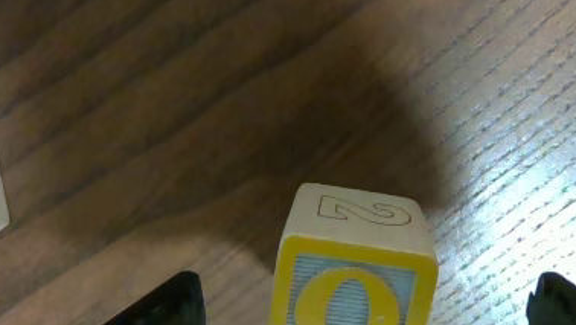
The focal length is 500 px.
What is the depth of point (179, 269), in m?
0.123
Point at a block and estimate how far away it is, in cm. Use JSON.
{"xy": [357, 261], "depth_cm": 9.0}
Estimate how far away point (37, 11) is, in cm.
11.0
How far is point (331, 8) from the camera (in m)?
0.111
